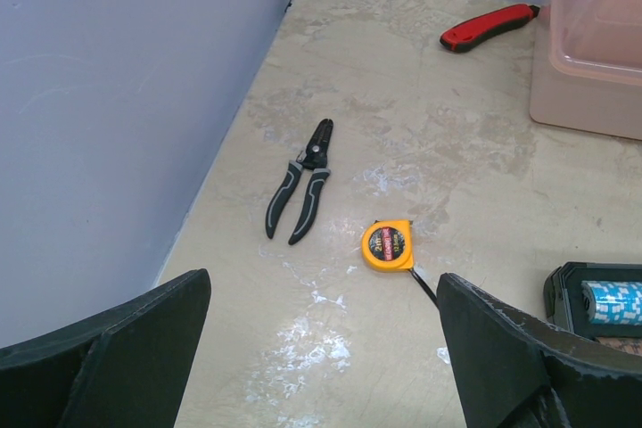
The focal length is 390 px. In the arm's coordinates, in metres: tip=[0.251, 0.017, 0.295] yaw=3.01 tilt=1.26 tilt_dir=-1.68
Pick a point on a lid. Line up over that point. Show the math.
Lid: at (632, 42)
Going straight down, the gripper lands at: (358, 348)
Gap right in the picture: about 0.264 m
Gap up in the picture: about 0.250 m
Picture right, in the arm's axes = (cos(yaw), sin(yaw)) = (cos(3.01), sin(3.01)) = (-0.991, 0.131)
Picture up, in the arm's axes = (-sin(yaw), cos(yaw)) = (-0.131, -0.991)
Move = gap right * picture right + gap up * picture up = 0.264 * (-0.991, 0.131) + 0.250 * (-0.131, -0.991) = (-0.294, -0.213) m
New position = tip + move = (0.251, 0.017) + (-0.294, -0.213) = (-0.043, -0.196) m
Distance to move = sqrt((-0.294)^2 + (-0.213)^2) = 0.363 m
Already lined up (within 0.02 m)? 0.363 >= 0.02, so no
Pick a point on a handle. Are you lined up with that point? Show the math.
Handle: at (319, 176)
Going straight down, the gripper lands at: (358, 348)
Gap right in the picture: about -0.044 m
Gap up in the picture: about 0.203 m
Picture right, in the arm's axes = (cos(yaw), sin(yaw)) = (cos(3.01), sin(3.01)) = (-0.991, 0.131)
Picture up, in the arm's axes = (-sin(yaw), cos(yaw)) = (-0.131, -0.991)
Move = gap right * picture right + gap up * picture up = -0.044 * (-0.991, 0.131) + 0.203 * (-0.131, -0.991) = (0.017, -0.207) m
New position = tip + move = (0.251, 0.017) + (0.017, -0.207) = (0.268, -0.190) m
Distance to move = sqrt(0.017^2 + (-0.207)^2) = 0.208 m
Lined up (within 0.02 m)? 0.208 >= 0.02, so no
